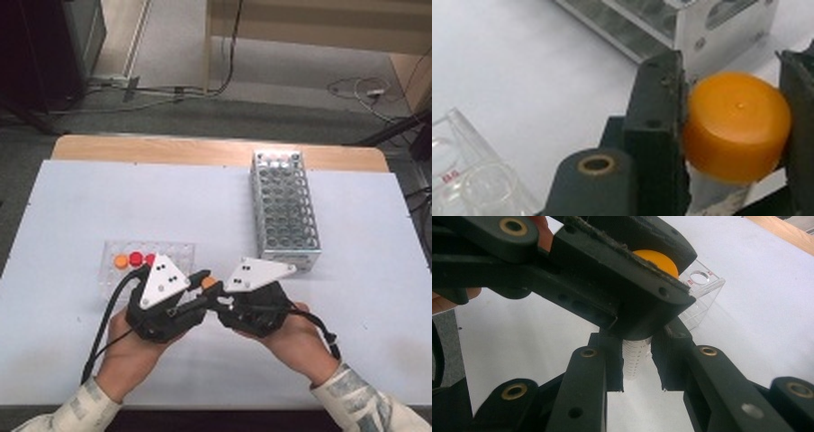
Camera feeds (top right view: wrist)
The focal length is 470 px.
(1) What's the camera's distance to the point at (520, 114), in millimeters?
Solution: 289 mm.
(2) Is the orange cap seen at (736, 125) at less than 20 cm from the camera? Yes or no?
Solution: Yes.
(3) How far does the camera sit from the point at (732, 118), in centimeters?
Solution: 9.1 cm.
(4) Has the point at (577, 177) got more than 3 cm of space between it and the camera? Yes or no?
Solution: Yes.
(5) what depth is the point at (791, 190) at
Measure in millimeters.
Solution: 89 mm.
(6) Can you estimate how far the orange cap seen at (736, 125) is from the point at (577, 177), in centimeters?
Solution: 3.5 cm.
